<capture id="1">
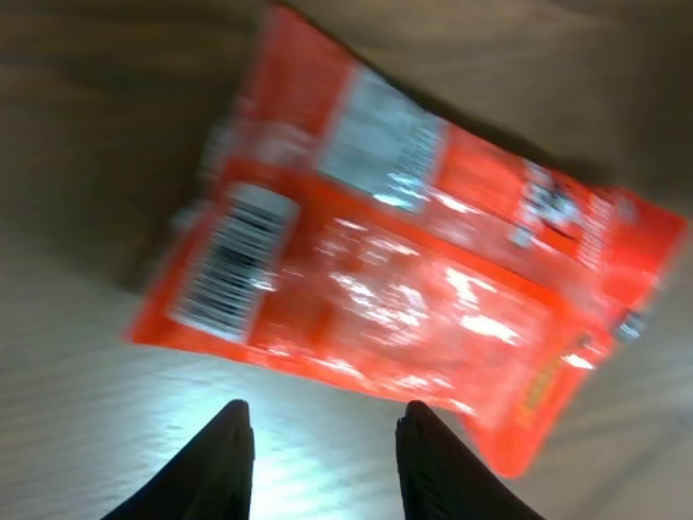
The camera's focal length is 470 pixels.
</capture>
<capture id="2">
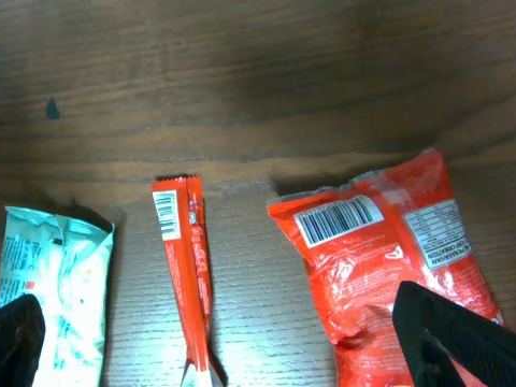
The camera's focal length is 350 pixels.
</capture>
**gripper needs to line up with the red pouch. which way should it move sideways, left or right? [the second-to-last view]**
Right.

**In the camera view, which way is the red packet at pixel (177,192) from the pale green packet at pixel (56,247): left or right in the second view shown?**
Right.

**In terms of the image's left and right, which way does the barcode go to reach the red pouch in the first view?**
Right.

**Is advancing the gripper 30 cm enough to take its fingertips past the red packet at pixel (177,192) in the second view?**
Yes.

